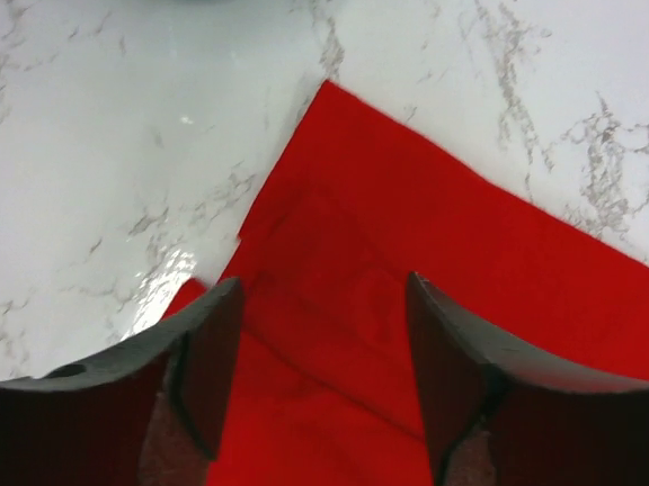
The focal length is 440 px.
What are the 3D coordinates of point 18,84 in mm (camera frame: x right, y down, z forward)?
(-134, -69, 191)

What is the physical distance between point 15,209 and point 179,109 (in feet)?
0.269

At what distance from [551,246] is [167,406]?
0.204 meters

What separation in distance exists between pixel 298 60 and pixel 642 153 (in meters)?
0.196

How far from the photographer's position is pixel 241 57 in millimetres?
208

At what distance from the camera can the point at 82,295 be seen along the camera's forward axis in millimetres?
189

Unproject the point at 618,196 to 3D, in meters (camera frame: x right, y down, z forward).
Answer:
(0.159, -0.025, 0.236)

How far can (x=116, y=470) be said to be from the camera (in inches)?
2.62

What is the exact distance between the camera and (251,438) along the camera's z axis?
0.624 ft

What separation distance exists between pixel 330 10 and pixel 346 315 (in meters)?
0.150

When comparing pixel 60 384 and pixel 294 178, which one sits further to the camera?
pixel 294 178

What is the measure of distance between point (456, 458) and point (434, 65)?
0.190 meters

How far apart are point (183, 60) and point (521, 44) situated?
0.577 feet

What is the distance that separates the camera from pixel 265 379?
19.3 cm

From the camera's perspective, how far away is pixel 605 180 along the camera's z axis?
9.26 inches

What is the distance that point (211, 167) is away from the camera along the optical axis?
0.202 m

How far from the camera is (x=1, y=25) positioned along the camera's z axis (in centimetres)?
19.2

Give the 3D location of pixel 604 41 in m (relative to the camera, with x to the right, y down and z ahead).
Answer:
(0.157, -0.114, 0.242)

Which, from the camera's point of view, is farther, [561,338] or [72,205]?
[561,338]

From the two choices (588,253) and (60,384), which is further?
(588,253)

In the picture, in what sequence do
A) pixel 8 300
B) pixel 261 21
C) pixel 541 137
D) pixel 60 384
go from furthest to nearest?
pixel 541 137 → pixel 261 21 → pixel 8 300 → pixel 60 384

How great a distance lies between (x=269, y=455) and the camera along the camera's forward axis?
0.191 m

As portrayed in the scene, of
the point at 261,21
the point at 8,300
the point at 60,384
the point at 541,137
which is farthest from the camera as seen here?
the point at 541,137
